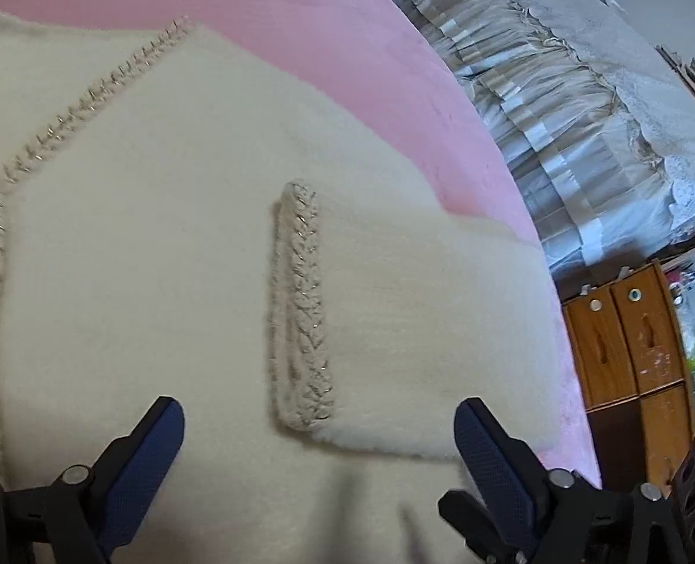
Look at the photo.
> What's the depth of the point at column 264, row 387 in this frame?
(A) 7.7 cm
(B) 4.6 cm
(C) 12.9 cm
C
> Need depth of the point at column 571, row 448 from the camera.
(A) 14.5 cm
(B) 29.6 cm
B
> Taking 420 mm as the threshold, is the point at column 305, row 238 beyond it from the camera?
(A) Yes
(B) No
B
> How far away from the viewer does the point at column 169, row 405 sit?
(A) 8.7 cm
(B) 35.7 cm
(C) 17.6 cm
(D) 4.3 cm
A
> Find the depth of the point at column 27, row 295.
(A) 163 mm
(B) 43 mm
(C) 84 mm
C
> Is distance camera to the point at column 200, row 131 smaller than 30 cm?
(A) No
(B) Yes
B
